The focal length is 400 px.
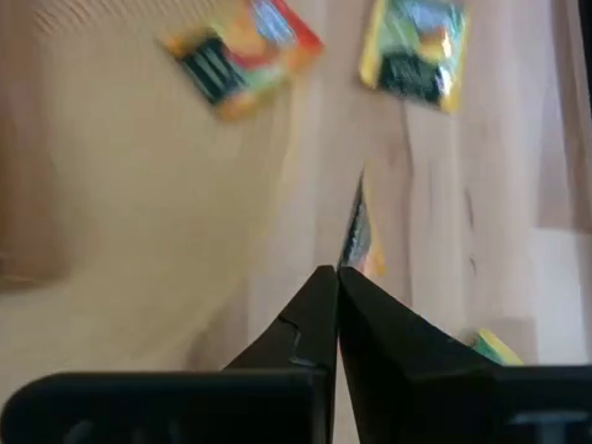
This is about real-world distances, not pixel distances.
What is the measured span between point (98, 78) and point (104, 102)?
1.6 centimetres

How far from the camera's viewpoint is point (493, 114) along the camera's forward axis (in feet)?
0.826

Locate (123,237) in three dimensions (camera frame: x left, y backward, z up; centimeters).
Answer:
(8.9, -20.9, -0.8)

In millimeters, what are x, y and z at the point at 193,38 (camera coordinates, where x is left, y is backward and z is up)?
(59, -233, 106)

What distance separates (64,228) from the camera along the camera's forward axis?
0.207 metres

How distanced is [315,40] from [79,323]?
0.200 metres

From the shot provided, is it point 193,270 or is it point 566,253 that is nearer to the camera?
point 193,270

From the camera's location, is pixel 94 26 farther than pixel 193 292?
Yes

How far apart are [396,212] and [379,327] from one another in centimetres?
16.7

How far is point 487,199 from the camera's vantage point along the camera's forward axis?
9.42 inches

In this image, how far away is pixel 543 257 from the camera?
236 millimetres

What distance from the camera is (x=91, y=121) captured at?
220 millimetres

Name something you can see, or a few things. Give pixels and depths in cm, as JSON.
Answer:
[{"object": "thin tea bag", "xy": [357, 234], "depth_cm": 22.4}]

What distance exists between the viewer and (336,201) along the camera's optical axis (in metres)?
0.228

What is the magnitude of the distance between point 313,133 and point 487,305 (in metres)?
0.140

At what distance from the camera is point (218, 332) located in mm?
206

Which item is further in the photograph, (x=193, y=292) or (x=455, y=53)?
(x=455, y=53)

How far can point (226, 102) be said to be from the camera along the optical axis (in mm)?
228
